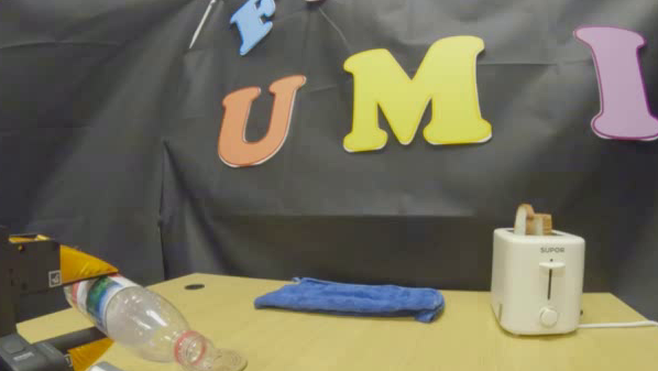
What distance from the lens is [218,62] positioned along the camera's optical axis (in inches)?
55.77

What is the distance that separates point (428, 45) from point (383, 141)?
31.3 cm

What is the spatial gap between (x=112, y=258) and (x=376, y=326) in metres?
1.154

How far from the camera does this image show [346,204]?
2.977 feet

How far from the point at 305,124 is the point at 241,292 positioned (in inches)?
21.37

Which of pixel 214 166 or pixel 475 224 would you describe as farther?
pixel 214 166

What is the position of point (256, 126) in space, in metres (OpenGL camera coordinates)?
(-0.235, 0.229, -1.160)

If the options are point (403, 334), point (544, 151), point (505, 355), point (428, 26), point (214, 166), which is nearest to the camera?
point (505, 355)

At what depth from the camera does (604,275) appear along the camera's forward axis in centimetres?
58.8

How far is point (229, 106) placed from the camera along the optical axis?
50.42 inches

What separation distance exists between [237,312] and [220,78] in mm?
1079

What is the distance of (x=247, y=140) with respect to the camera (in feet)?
3.848

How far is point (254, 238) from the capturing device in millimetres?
1082

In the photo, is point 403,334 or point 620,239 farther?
point 620,239

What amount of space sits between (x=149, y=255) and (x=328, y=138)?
3.023 ft

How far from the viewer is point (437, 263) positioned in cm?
77.0

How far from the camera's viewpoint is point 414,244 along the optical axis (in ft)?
2.627

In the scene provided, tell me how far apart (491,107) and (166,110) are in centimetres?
133.3

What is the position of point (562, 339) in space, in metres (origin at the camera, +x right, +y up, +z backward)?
(0.339, -0.237, -0.398)

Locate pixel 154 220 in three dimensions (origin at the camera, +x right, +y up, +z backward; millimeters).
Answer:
(-728, -110, -1383)

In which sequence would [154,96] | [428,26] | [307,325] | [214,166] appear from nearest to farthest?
1. [307,325]
2. [428,26]
3. [214,166]
4. [154,96]

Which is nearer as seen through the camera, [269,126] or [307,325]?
[307,325]

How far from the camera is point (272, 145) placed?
43.19 inches
